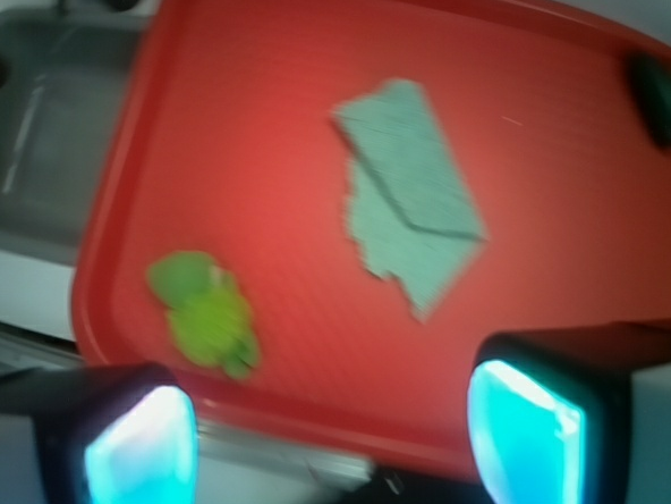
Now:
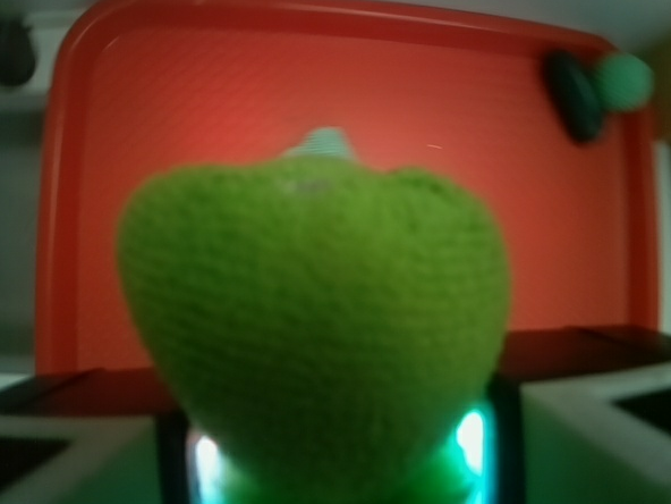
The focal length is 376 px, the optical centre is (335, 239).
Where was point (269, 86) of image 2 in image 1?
[355, 40]
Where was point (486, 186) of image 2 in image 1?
[561, 170]
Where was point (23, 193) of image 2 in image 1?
[104, 102]
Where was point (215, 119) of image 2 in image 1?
[299, 62]
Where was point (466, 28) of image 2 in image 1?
[553, 17]
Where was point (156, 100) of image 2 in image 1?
[248, 37]
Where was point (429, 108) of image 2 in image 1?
[509, 84]
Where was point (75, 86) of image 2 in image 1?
[177, 12]
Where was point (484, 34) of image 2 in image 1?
[570, 25]
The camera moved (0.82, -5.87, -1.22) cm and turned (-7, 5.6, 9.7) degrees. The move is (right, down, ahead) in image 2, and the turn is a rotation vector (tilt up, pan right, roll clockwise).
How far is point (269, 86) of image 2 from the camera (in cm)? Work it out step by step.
Same point in image 1: (355, 40)
Lens distortion: small
Without the rotation = (355, 40) rotated by (7, -5.6, -9.7) degrees = (278, -21)
Disparity in y = -21 - 86 = -107 px
Pixels from centre = -21 - 239 = -260 px
Depth = (focal length · move down - pixels from centre · move ahead) / disparity = (376 · (-5.87) - (-260) · (-1.22)) / (-107) = (-2207.12 - 317.2) / (-107) = -2524.32 / (-107) = 23.6 cm
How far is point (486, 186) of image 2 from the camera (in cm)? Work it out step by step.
Same point in image 1: (561, 170)
Lens distortion: too large to triangulate
Depth ≈ 24.7 cm
